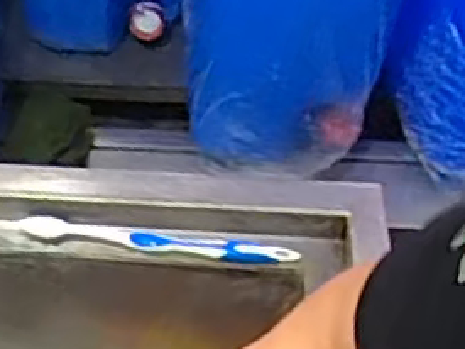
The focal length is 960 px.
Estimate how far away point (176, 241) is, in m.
0.618
